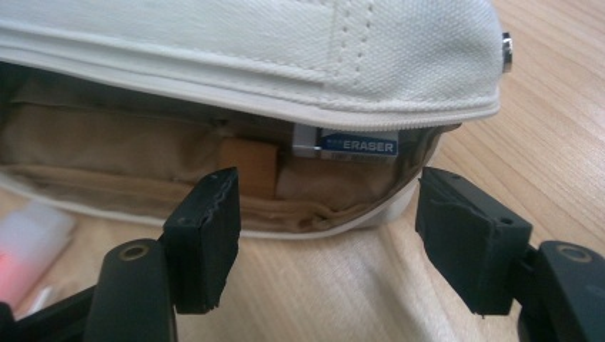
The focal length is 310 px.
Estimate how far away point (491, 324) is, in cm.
10.8
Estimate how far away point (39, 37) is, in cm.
9.2
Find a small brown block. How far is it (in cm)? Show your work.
Pixel: (248, 154)
Endpoints: (219, 164), (275, 172)
Apparent size = sqrt((275 - 219)^2 + (172 - 164)^2) = 57 px
Physical size: about 2.5 cm
Distance from the camera = focal length * physical size / apparent size = 310 * 2.5 / 57 = 13.6 cm
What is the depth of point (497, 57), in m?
0.08
